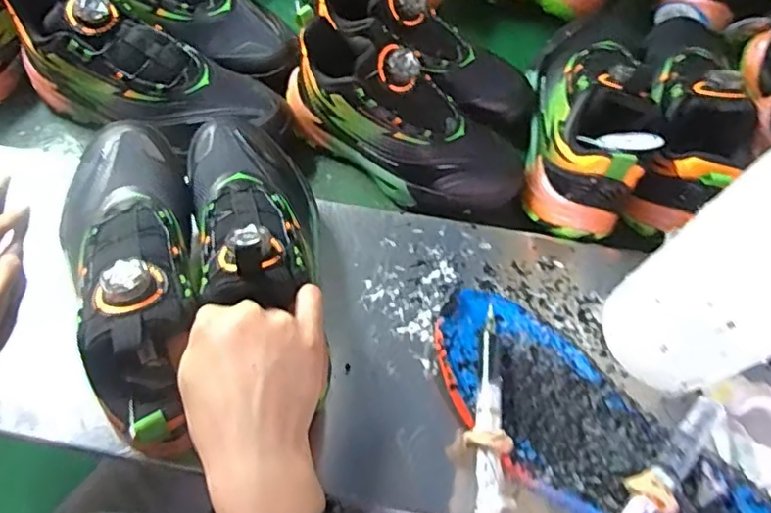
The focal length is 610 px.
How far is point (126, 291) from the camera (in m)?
0.373
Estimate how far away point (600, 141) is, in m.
0.514
